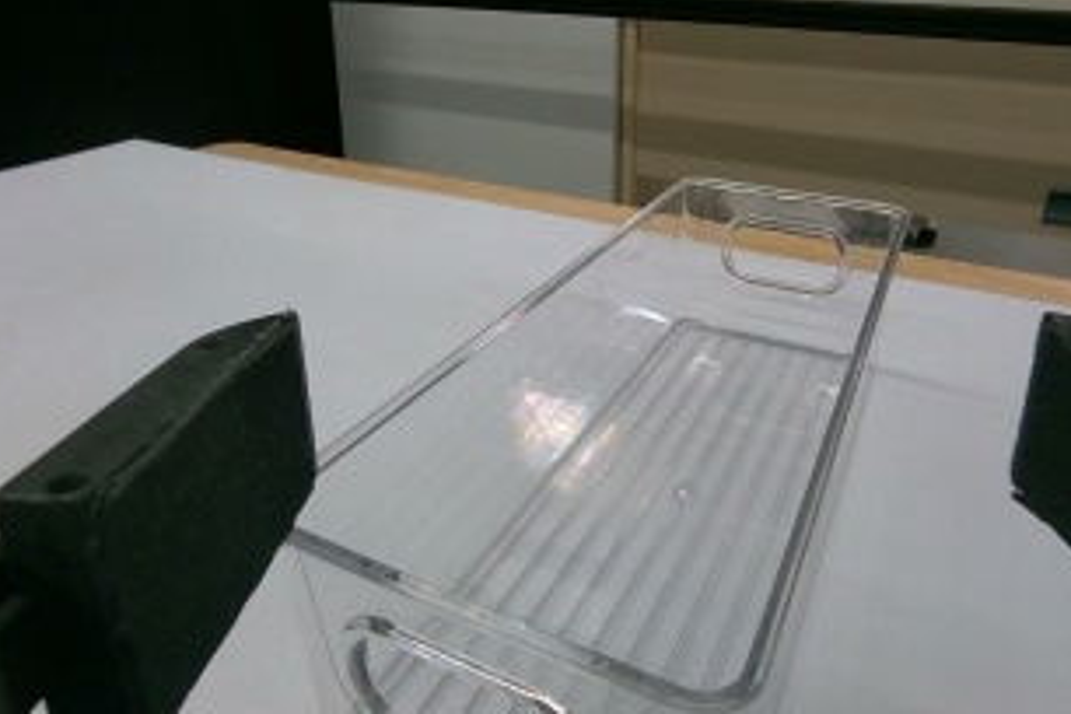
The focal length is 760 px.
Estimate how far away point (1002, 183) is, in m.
1.33
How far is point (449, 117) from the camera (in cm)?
175.5
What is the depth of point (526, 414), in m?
0.25
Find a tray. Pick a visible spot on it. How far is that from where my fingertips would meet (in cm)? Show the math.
Where the fingertips would meet: pixel (653, 337), depth ≈ 11.2 cm
Tray: pixel (572, 505), depth ≈ 25.2 cm
Forward = object depth - fingertip depth = 25.2 - 11.2 = 14.0 cm
Right of the fingertips ≈ -1.6 cm
Down from the fingertips ≈ 6.4 cm
Distance = √(forward² + right² + down²) = √(14.0² + (-1.6)² + 6.4²) = 15.5 cm
